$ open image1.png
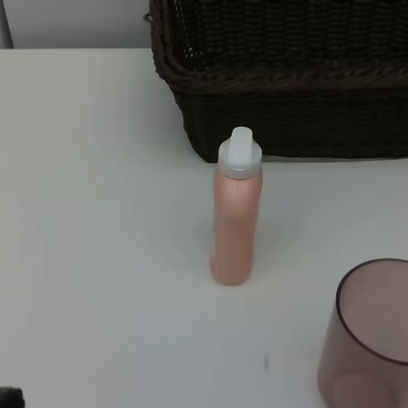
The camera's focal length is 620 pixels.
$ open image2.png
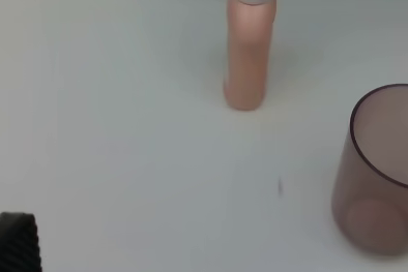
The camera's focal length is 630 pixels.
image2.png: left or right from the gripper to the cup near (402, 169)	Right.
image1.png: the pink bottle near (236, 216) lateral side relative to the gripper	Right.
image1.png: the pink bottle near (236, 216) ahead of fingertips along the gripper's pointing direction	11.4 inches.
